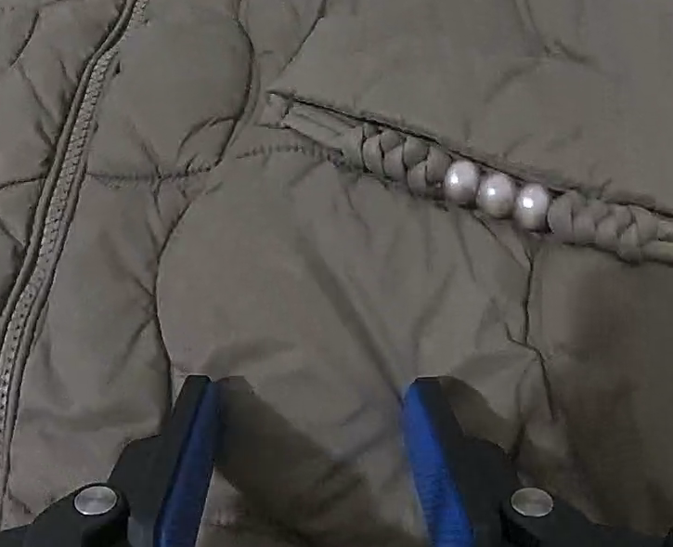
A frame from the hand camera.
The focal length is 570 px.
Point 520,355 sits 4.7 in from the camera.
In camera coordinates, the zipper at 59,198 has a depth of 6.4 in.
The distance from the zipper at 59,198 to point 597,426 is 6.3 in.
